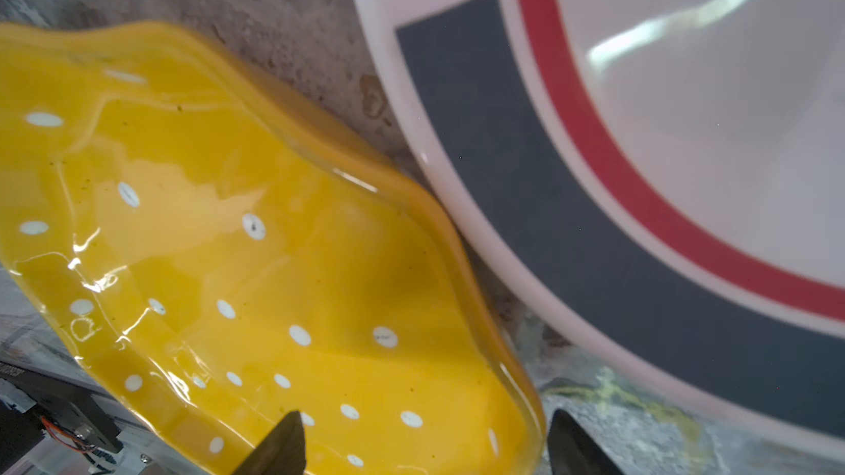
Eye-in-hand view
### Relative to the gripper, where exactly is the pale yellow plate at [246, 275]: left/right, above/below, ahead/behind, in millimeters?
left by 58 mm, up by 27 mm, forward by 32 mm

